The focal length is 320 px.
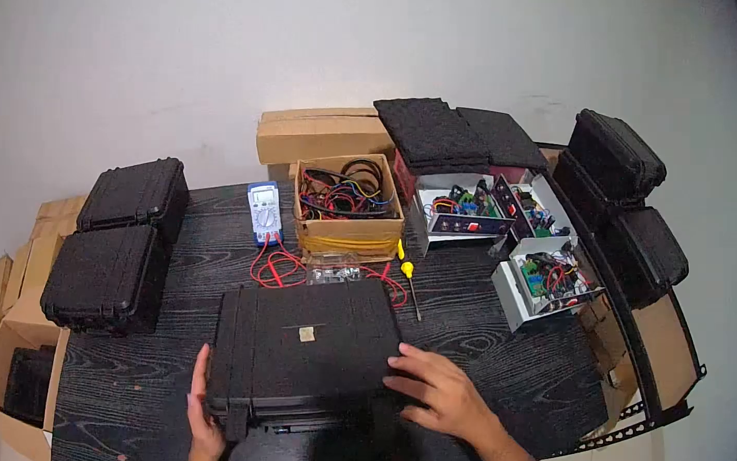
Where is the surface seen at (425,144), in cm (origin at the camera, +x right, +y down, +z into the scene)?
(12.3, -18.1, 64.8)

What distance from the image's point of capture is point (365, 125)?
105.0cm

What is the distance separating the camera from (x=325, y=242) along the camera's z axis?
60.8 cm

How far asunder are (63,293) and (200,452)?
0.415 m

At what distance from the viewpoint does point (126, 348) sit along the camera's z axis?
436 millimetres

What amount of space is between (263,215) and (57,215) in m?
1.242

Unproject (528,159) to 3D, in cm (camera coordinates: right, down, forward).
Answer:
(42.6, -18.6, 74.6)

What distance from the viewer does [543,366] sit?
55.5cm

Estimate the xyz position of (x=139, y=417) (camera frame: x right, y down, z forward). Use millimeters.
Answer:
(-392, 338, 381)

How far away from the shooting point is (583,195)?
672 millimetres

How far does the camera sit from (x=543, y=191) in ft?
2.463

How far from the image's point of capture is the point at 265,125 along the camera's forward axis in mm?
996

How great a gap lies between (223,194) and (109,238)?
1.185 feet

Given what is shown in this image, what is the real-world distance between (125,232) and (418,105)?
746 millimetres

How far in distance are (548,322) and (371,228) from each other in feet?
1.537

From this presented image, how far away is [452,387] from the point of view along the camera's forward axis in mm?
344

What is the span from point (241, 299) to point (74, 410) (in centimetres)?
45.5

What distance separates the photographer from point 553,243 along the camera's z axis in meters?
0.629
